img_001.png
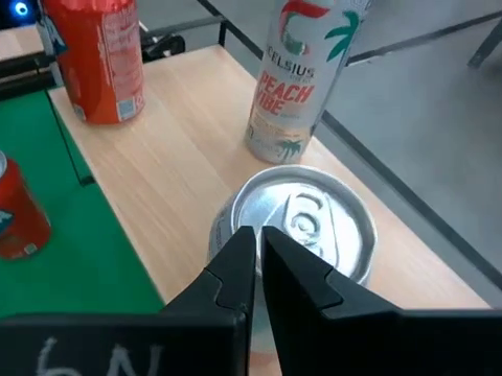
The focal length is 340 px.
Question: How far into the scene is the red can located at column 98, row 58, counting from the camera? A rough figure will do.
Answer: 24 centimetres.

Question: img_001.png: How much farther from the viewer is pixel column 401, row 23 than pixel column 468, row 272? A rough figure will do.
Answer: 123 centimetres.

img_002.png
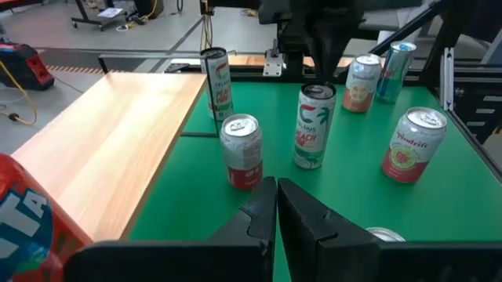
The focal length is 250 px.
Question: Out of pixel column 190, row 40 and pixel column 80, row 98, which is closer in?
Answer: Pixel column 80, row 98.

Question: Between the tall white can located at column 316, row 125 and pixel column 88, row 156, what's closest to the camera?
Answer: Pixel column 88, row 156.

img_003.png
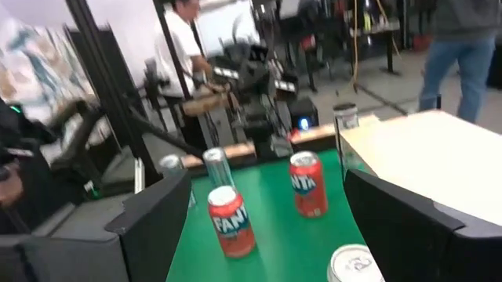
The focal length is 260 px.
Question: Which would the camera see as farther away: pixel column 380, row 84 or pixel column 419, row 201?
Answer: Pixel column 380, row 84.

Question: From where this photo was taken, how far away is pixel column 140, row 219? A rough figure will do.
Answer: 6 centimetres.

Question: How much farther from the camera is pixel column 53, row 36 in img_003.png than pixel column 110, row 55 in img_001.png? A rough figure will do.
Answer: 135 centimetres.

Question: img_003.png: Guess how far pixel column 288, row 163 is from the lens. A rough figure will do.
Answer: 60 centimetres.

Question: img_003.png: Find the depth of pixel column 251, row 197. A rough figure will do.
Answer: 53 centimetres.

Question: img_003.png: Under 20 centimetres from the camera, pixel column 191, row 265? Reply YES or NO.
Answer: NO.

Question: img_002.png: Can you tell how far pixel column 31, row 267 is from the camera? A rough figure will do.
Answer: 15 centimetres.

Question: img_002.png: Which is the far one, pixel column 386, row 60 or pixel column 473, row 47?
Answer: Pixel column 473, row 47.

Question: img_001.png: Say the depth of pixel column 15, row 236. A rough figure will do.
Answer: 32 centimetres.

